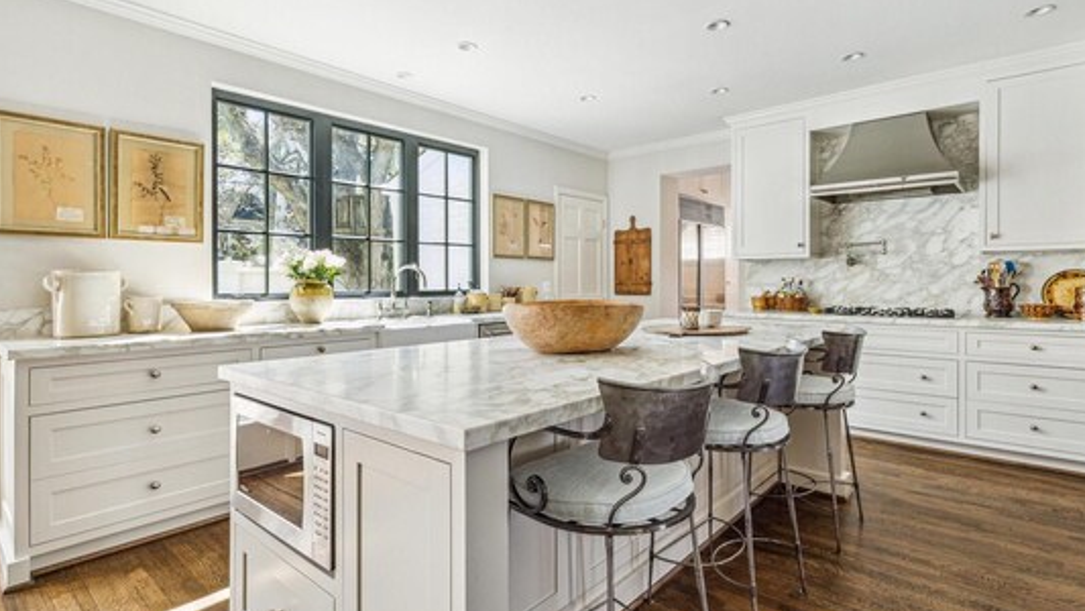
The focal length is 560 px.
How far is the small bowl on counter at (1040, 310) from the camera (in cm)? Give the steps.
Edge pixels: (1019, 313), (1061, 313)
Real size: about 28.3 cm
Apparent size = 1061 - 1019 = 42 px
Distance from the camera = focal length * real size / apparent size = 560 * 28.3 / 42 = 377.3 cm
